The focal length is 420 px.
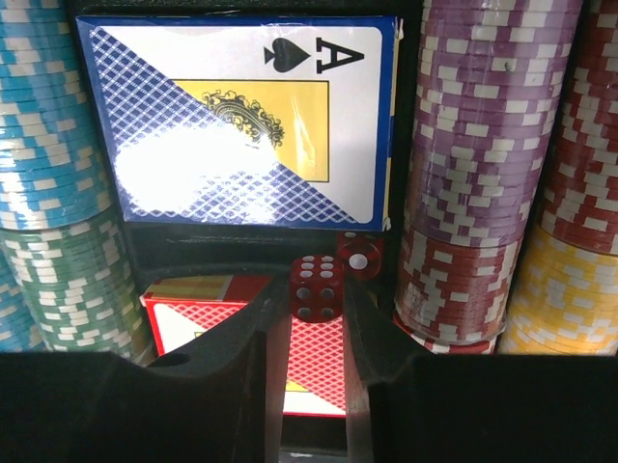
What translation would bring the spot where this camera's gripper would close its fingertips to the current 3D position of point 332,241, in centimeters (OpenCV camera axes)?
(0.6, -1.4, 1.2)

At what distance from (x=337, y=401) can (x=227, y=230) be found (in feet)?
0.293

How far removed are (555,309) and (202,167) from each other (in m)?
0.126

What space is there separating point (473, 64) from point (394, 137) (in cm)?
3.4

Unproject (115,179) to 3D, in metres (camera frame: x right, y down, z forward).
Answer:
(-0.064, -0.017, 0.143)

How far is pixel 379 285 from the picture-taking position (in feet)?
0.531

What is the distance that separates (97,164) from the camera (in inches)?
5.74

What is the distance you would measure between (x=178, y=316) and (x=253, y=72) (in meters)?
0.100

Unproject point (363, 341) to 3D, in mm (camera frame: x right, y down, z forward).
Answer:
(11, 23, 85)

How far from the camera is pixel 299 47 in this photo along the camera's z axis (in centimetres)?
11.6

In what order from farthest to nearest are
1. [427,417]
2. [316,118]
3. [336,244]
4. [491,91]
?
[336,244] → [316,118] → [491,91] → [427,417]

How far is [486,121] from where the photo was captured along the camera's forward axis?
106mm

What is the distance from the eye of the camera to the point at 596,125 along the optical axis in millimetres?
110

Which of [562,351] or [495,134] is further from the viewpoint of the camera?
[562,351]

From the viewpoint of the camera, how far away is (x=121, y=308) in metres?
0.168

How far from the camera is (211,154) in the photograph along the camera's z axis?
135mm

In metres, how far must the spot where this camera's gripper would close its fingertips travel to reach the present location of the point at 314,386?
0.058

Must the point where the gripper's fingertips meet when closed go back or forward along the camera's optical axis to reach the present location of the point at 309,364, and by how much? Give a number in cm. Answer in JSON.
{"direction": "forward", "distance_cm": 2.5}

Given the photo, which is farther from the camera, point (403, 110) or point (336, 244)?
point (336, 244)

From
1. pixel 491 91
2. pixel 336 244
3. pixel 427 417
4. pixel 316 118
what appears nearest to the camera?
pixel 427 417

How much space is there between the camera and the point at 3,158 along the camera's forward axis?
0.421ft

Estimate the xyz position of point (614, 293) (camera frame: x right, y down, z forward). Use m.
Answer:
(0.096, 0.019, 0.125)

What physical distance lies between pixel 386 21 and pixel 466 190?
0.166 ft

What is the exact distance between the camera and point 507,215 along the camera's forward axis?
0.118 meters

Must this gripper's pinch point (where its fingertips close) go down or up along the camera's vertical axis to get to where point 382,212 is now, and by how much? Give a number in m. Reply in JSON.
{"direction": "up", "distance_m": 0.024}

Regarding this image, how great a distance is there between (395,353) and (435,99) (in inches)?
2.77
